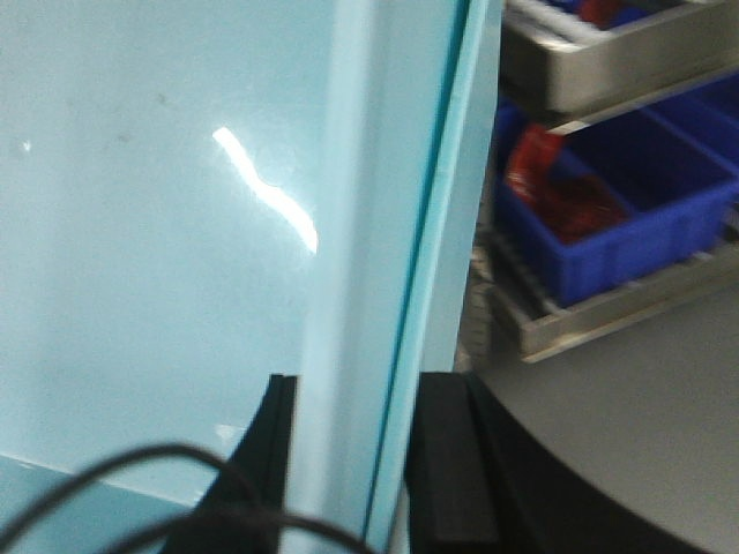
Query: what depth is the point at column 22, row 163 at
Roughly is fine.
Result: About 22 cm.
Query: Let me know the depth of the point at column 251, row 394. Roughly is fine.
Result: About 23 cm.
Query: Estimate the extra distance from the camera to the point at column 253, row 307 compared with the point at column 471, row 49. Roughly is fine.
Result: About 10 cm.
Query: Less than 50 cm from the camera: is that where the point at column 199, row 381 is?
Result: Yep.
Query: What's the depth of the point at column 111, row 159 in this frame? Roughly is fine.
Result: About 22 cm.
